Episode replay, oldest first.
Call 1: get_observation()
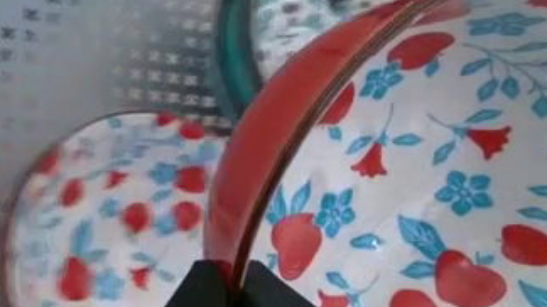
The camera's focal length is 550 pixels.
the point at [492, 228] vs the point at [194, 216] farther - The point at [194, 216]
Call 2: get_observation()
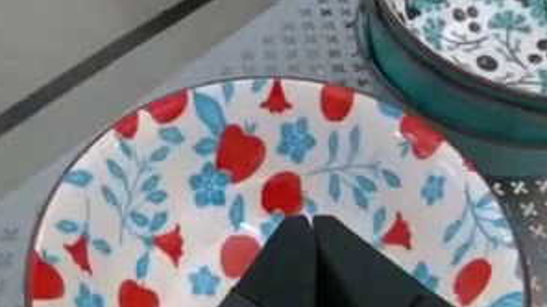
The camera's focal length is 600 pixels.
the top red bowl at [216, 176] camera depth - 7 inches
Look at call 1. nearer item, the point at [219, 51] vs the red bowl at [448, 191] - The red bowl at [448, 191]
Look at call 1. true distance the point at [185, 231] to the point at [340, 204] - 5 inches
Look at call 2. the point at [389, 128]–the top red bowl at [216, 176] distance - 2 inches
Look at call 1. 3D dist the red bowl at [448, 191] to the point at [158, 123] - 4 inches
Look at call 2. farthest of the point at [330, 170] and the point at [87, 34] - The point at [87, 34]
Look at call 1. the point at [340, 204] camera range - 6 inches
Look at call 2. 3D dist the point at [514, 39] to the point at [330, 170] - 5 inches
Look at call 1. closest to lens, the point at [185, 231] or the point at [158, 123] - The point at [158, 123]
